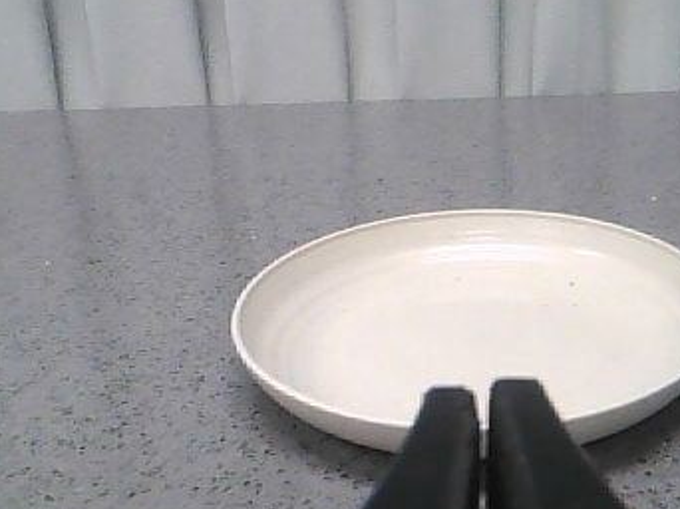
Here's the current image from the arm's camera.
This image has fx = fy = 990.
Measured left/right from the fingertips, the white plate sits 3 centimetres to the left.
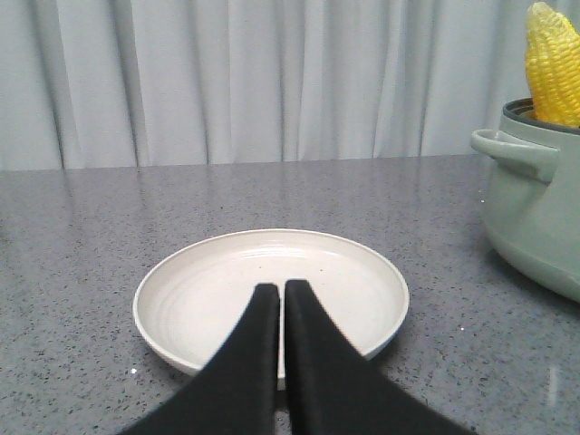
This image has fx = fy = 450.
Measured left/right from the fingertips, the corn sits 20 centimetres to the right.
